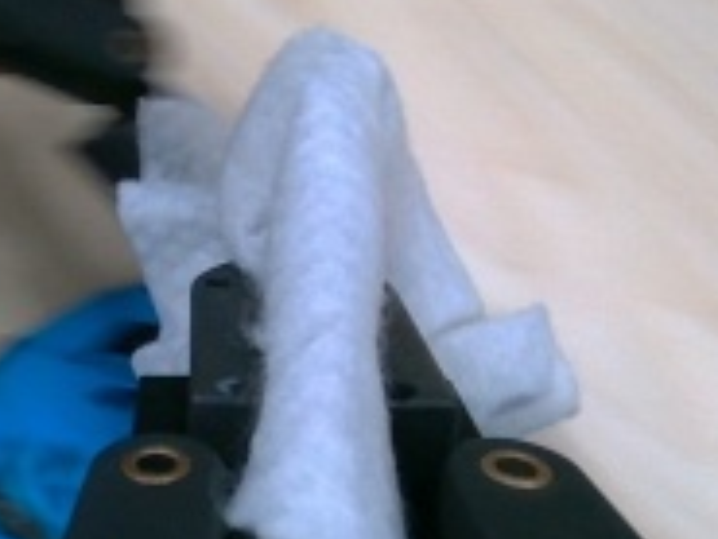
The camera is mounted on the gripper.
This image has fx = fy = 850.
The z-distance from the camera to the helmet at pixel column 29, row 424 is 11.8 centimeters.
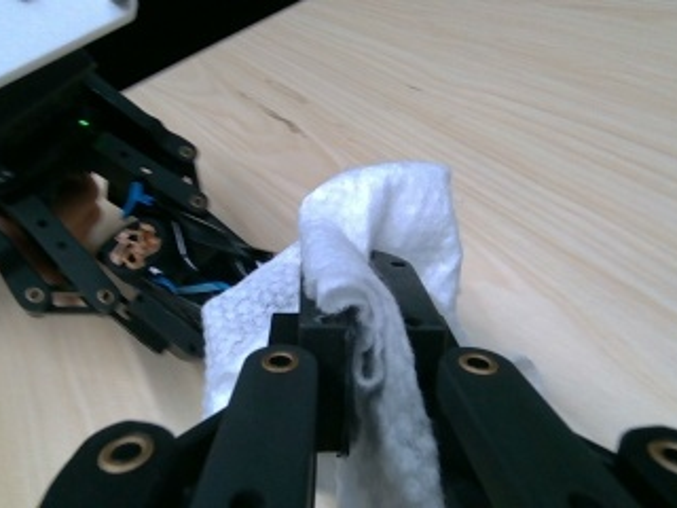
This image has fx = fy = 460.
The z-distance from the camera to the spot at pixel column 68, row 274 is 15.4 centimeters.
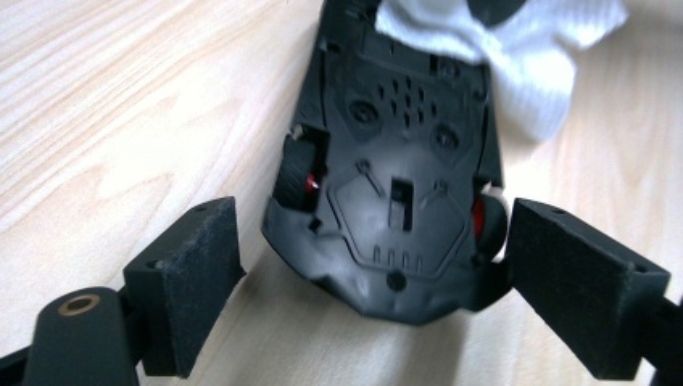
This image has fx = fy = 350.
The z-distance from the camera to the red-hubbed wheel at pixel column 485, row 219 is 8.9 centimeters.
